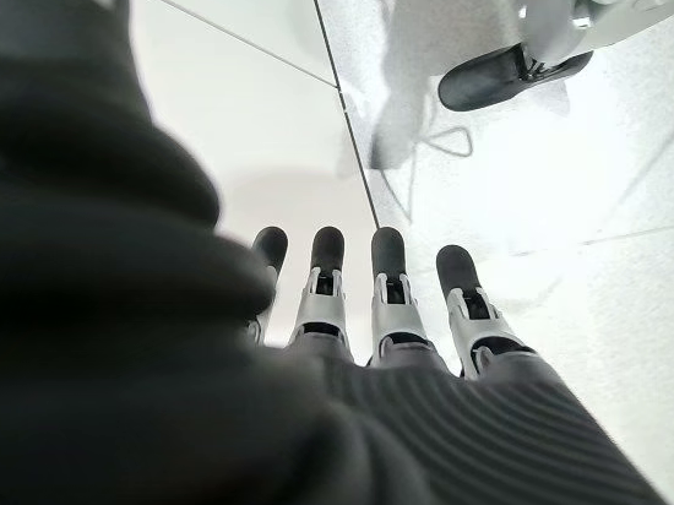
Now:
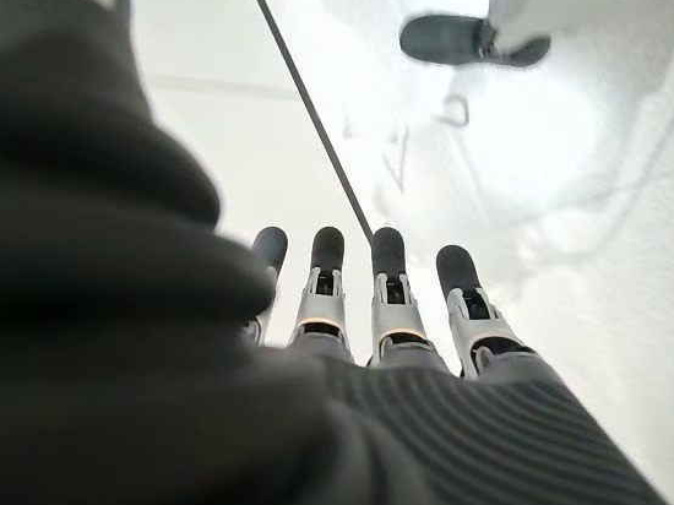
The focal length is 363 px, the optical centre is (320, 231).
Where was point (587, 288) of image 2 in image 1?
[589, 322]
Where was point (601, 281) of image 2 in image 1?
[603, 317]
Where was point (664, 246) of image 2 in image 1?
[670, 290]
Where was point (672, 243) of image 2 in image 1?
out of view
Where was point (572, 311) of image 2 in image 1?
[570, 344]
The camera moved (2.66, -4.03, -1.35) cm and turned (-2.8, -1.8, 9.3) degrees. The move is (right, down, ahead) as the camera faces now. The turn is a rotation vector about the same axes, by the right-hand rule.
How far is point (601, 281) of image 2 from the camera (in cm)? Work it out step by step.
In image 1: (603, 317)
Lens distortion: small
With the camera's turn undone = (603, 317) rotated by (2.8, 1.8, -9.3) degrees = (629, 252)
Shift in y = 252 - 281 = -29 px
Pixels from centre = 252 - 231 = 21 px
Depth = (focal length · move down - pixels from centre · move ahead) / shift = (363 · (-4.03) - 21 · (-1.35)) / (-29) = (-1462.89 - (-28.35)) / (-29) = -1434.54 / (-29) = 49.5 cm
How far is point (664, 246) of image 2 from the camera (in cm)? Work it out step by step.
In image 1: (670, 290)
Lens distortion: small
With the camera's turn undone = (670, 290) rotated by (2.8, 1.8, -9.3) degrees = (695, 214)
Shift in y = 214 - 246 = -32 px
Pixels from centre = 214 - 231 = -17 px
Depth = (focal length · move down - pixels from centre · move ahead) / shift = (363 · (-4.03) - (-17) · (-1.35)) / (-32) = (-1462.89 - 22.95) / (-32) = -1485.84 / (-32) = 46.4 cm
